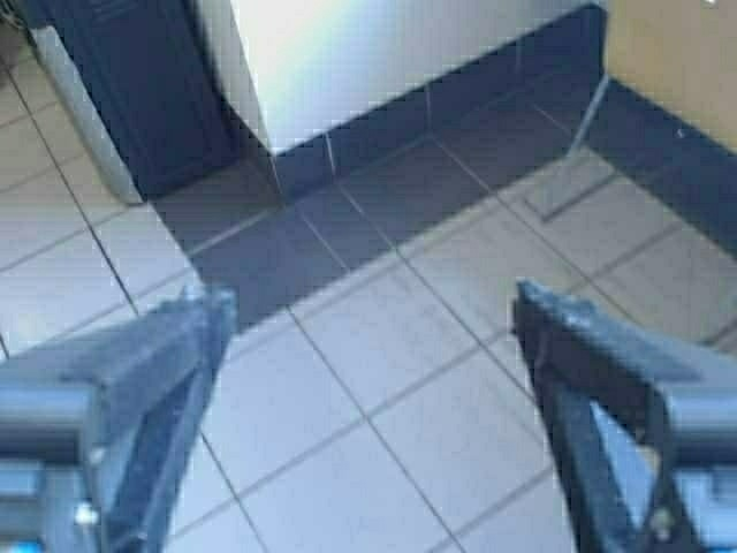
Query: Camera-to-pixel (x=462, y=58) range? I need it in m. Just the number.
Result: 1.69
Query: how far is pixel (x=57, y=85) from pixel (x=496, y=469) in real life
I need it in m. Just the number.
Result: 1.15
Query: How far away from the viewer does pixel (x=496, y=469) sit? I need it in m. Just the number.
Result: 1.28
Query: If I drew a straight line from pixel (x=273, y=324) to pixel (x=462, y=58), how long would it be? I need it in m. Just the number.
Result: 0.74
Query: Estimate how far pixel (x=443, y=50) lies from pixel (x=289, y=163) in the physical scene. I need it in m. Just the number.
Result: 0.43
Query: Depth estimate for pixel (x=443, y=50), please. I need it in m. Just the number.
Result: 1.65
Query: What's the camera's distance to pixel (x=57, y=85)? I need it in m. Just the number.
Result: 1.50
